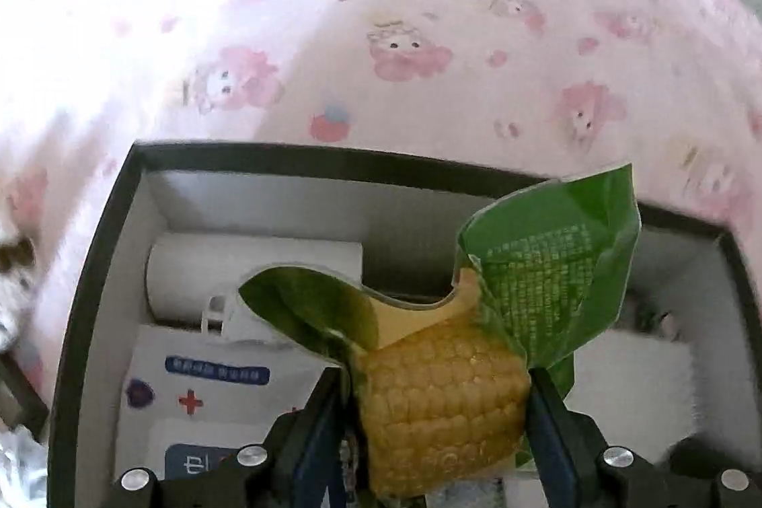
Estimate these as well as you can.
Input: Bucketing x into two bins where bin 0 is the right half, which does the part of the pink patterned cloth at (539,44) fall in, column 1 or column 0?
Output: Column 0.
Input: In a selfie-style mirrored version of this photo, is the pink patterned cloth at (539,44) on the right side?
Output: No.
